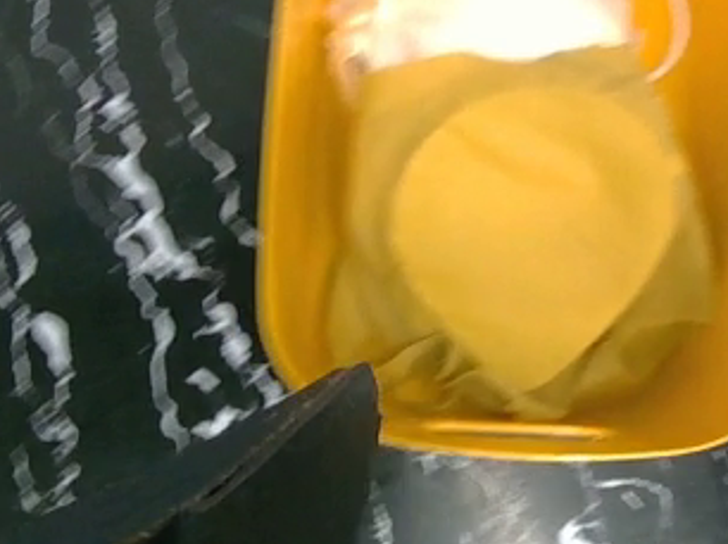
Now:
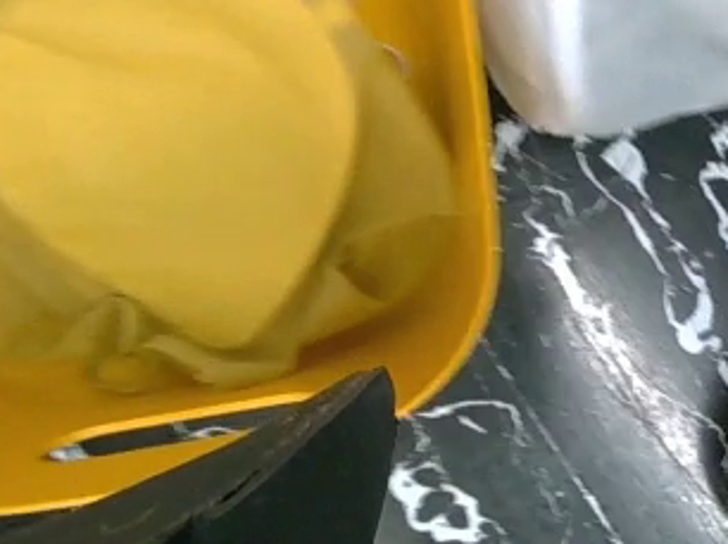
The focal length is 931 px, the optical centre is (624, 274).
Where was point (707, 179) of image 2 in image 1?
out of view
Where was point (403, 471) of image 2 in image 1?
[573, 526]
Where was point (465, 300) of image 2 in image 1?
[726, 378]
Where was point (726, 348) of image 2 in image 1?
out of view
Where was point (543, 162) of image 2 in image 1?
out of view
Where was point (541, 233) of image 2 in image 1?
hidden
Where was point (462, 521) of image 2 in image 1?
out of view
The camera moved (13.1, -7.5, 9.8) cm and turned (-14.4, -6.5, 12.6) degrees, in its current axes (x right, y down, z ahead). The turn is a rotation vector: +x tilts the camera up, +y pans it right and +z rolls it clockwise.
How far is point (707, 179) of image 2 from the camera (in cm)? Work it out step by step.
Same point in image 1: out of view, so can't triangulate
Estimated depth ≈ 38.9 cm
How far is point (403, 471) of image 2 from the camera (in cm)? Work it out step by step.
Same point in image 1: (573, 526)
Lens distortion: small
Corrected for the turn = (573, 526) rotated by (14.4, 6.5, -12.6) degrees = (708, 281)
Parallax in x = 708 − 403 = 305 px
Pixels from centre = 708 − 624 = 84 px
Depth = (focal length × move right − pixels from centre × move ahead) / parallax = (931 × 13.1 − 84 × 9.8) / 305 = (12196.1 − 823.2) / 305 = 11372.9 / 305 = 37.3 cm
